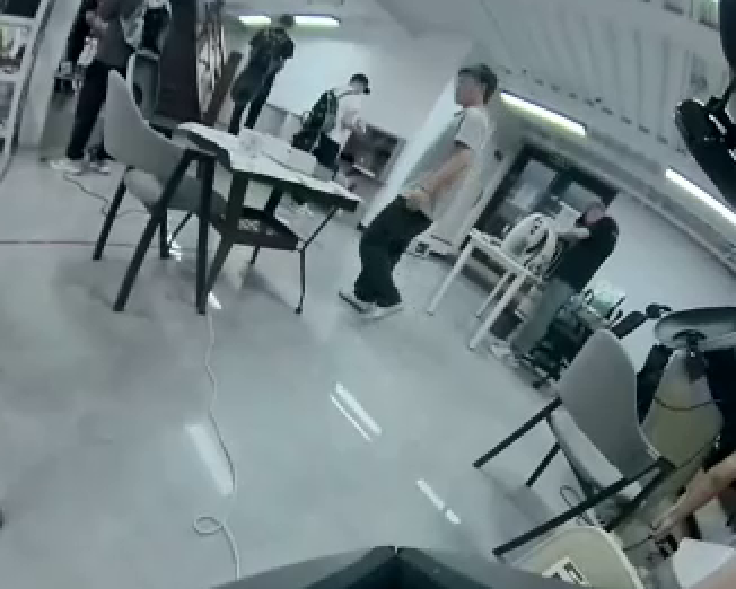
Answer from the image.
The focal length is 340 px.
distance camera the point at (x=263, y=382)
about 1.22 meters
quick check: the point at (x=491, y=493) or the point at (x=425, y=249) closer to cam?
the point at (x=491, y=493)
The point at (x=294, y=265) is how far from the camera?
about 2.49 meters
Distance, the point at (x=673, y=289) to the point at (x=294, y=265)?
about 4.99 meters
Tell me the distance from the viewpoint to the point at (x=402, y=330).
about 2.37 meters
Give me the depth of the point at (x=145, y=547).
about 0.54 meters
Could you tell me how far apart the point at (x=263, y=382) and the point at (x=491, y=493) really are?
about 1.05 meters
